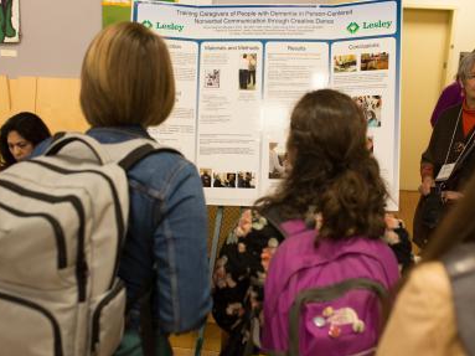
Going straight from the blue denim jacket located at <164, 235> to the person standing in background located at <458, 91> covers 2.82 m.
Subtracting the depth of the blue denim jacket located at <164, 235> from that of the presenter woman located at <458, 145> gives 1.39 m.
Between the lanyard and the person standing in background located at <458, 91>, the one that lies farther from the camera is the person standing in background.
